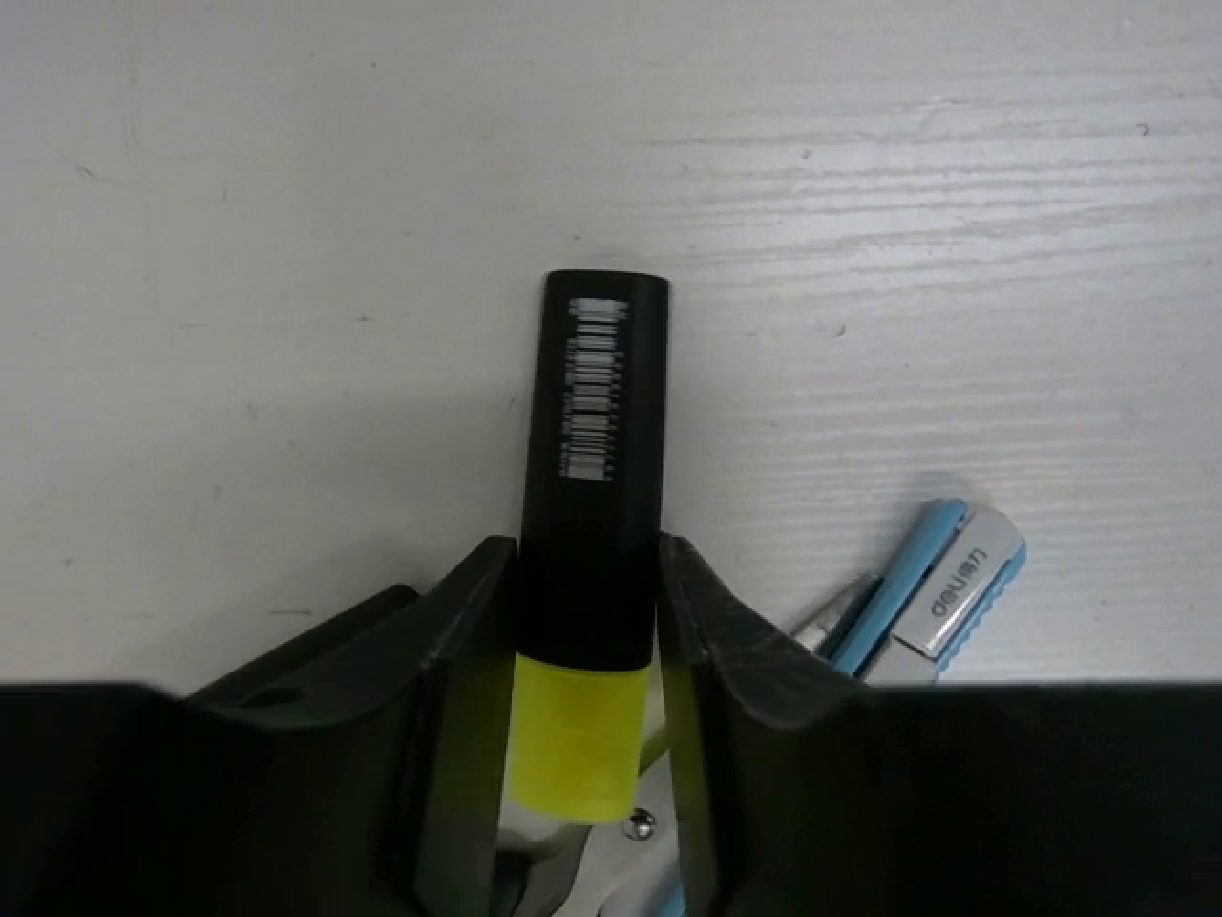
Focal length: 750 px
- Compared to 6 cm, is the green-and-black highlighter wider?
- no
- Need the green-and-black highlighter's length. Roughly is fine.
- I'd put the green-and-black highlighter at 10 cm.
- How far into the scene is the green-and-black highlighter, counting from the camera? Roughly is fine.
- It's 13 cm away.
